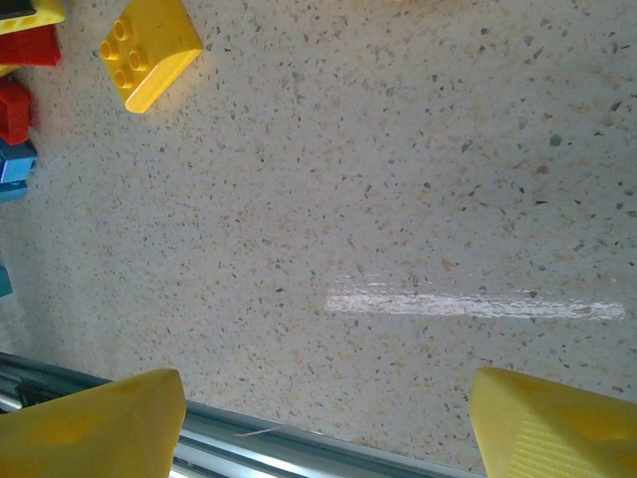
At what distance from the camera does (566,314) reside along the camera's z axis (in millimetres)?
146

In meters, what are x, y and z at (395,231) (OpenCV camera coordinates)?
(0.033, -0.005, 0.171)

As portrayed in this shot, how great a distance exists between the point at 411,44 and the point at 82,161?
0.25m

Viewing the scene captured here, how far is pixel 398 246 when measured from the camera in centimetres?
17.3

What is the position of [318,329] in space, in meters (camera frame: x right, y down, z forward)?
(-0.001, 0.047, 0.213)

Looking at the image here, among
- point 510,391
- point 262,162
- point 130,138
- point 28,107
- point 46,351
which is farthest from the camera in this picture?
point 46,351

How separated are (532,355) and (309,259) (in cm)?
10.9

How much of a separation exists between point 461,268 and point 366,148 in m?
0.06

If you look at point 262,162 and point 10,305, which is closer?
point 262,162

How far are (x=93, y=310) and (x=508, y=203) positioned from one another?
0.35 meters

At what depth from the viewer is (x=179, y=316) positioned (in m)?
0.28

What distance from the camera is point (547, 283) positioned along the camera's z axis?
146mm

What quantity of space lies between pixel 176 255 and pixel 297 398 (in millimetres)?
121

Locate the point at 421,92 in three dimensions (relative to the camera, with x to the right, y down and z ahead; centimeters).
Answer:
(3.9, -5.7, 14.8)

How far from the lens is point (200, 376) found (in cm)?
29.1

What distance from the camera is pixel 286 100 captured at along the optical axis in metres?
0.18

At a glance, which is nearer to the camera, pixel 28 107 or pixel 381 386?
pixel 381 386

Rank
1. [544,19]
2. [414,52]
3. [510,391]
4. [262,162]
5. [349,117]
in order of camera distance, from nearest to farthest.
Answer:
[510,391] < [544,19] < [414,52] < [349,117] < [262,162]

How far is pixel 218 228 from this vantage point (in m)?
0.23

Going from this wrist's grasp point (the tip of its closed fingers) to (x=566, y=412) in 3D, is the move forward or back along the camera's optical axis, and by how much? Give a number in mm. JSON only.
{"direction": "back", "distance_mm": 25}

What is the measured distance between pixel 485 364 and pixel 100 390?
5.90 inches

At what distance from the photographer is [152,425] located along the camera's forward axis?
7.7 cm

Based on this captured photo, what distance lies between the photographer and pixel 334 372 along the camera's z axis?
0.714 ft

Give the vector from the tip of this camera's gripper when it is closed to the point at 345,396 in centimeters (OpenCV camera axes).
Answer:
(1.3, 5.2, 12.6)

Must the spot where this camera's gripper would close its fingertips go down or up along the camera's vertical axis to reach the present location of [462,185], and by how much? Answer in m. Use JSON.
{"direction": "up", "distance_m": 0.057}

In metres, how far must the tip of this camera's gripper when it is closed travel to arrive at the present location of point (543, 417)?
0.05

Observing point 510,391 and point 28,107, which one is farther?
point 28,107
